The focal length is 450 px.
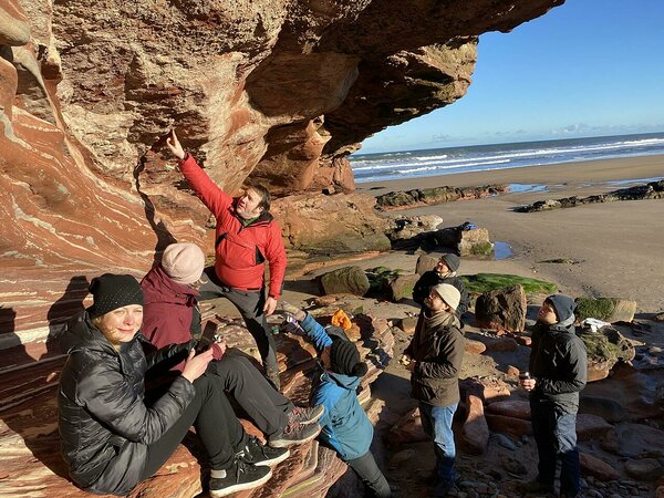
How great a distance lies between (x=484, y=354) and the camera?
8133 mm

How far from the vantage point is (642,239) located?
53.4 ft

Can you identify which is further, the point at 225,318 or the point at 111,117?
the point at 225,318

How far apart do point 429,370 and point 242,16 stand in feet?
15.8

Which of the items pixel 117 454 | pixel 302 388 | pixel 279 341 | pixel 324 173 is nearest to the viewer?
pixel 117 454

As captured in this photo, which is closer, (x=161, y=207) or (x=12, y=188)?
(x=12, y=188)

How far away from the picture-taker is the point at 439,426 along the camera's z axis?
4688 mm

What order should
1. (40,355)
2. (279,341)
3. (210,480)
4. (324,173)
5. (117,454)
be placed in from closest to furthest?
(117,454) → (210,480) → (40,355) → (279,341) → (324,173)

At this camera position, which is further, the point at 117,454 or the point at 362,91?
the point at 362,91

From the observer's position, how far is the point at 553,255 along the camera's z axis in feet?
50.3

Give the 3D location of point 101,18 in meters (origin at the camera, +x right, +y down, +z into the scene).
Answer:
(-2.59, -2.59, 5.05)

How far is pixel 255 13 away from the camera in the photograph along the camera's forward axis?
19.1 feet

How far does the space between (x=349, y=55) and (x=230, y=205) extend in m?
5.30

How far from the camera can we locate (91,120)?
6.31 meters

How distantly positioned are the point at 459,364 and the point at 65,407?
11.3 feet

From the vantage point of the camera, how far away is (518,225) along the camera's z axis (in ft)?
67.8

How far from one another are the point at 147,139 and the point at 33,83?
2.78 meters

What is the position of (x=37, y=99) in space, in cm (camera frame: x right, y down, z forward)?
(-300, -153, 459)

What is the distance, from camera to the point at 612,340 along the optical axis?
784cm

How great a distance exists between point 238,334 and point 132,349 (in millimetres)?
3839

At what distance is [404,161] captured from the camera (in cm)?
7844

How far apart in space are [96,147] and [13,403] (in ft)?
12.6

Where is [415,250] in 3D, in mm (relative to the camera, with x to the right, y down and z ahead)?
(3233, 64, 17438)
